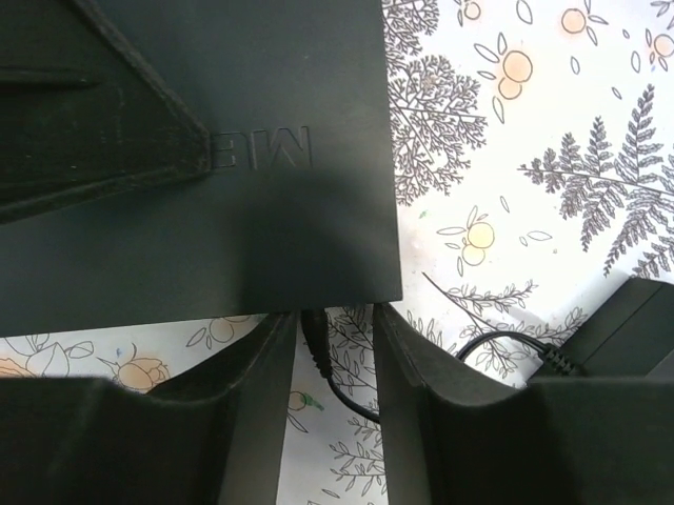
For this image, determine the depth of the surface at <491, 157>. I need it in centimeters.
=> 14.7 centimeters
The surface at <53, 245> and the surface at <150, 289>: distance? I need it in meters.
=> 0.032 meters
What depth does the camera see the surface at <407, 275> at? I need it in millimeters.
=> 152 millimeters
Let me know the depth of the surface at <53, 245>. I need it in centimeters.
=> 12.4 centimeters
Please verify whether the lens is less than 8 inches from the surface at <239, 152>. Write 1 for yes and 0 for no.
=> 1
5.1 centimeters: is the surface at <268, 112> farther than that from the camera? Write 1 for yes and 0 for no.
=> 1
